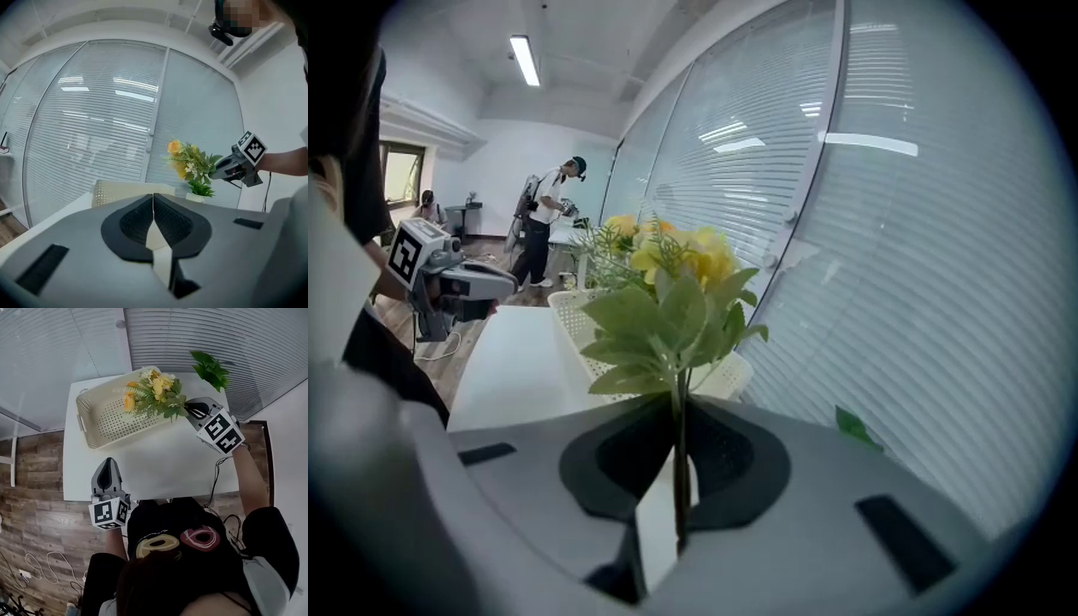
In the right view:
depth offset the point at (779, 298) relative to the point at (574, 388) (cm) = 7.7
shallower of the point at (519, 292) and the point at (679, 262) = point at (679, 262)
range to the point at (778, 262) (cm) = 36.9
the point at (778, 262) to the point at (574, 388) dist (cm) = 49.1
camera range to the point at (789, 324) (cm) = 35.3
the point at (778, 276) camera depth (cm) = 37.5
